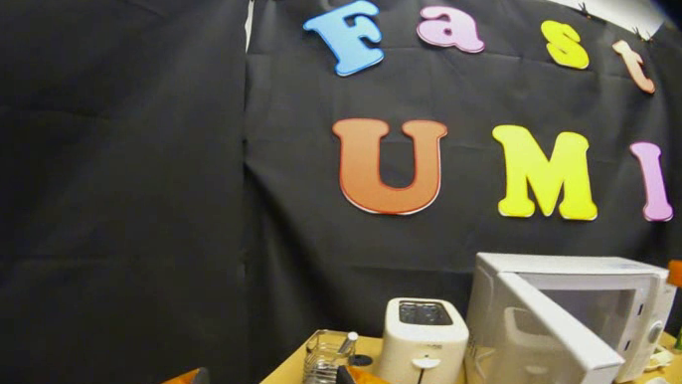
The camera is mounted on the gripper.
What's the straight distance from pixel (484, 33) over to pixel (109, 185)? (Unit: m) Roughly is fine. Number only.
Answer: 1.15
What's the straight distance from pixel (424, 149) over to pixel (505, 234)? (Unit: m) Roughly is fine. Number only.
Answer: 0.33
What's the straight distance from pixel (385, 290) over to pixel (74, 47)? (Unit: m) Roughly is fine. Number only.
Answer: 0.99
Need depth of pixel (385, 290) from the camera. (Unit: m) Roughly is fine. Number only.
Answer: 0.77
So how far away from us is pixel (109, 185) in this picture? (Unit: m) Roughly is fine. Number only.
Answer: 0.51
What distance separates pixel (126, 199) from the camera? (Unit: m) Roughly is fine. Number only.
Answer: 0.54
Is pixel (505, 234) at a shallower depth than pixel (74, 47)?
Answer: No
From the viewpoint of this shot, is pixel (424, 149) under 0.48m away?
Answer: No
